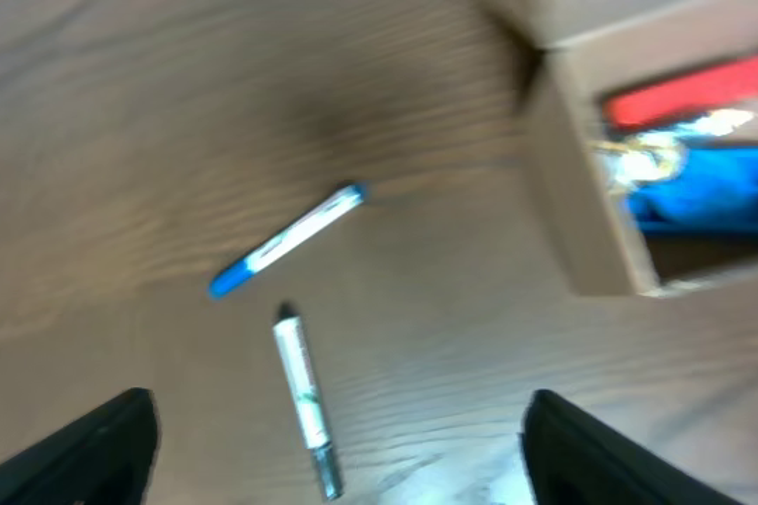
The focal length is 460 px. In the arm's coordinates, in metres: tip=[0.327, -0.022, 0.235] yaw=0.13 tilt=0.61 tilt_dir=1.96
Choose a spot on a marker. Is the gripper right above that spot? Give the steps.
Marker: pixel (350, 197)
Going straight down, the gripper lands at: (393, 342)
Error right in the picture ≈ -0.030 m
Error up in the picture ≈ 0.108 m
Picture right, in the arm's axes = (cos(yaw), sin(yaw)) = (cos(0.13), sin(0.13)) = (0.992, 0.130)
Picture up, in the arm's axes = (-sin(yaw), cos(yaw)) = (-0.130, 0.992)
Move = error right × picture right + error up × picture up = -0.030 × (0.992, 0.130) + 0.108 × (-0.130, 0.992) = (-0.044, 0.103) m
New position = tip + move = (0.327, -0.022) + (-0.044, 0.103) = (0.283, 0.081) m
Distance to move = √((-0.044)² + 0.103²) = 0.112 m
Lined up (within 0.02 m)? 0.112 ≥ 0.02, so no
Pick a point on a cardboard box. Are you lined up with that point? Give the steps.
Cardboard box: pixel (621, 42)
Going straight down, the gripper lands at: (393, 342)
Error right in the picture ≈ 0.130 m
Error up in the picture ≈ 0.169 m
Picture right, in the arm's axes = (cos(yaw), sin(yaw)) = (cos(0.13), sin(0.13)) = (0.992, 0.130)
Picture up, in the arm's axes = (-sin(yaw), cos(yaw)) = (-0.130, 0.992)
Move = error right × picture right + error up × picture up = 0.130 × (0.992, 0.130) + 0.169 × (-0.130, 0.992) = (0.107, 0.185) m
New position = tip + move = (0.327, -0.022) + (0.107, 0.185) = (0.434, 0.163) m
Distance to move = √(0.107² + 0.185²) = 0.214 m
Lined up (within 0.02 m)? 0.214 ≥ 0.02, so no
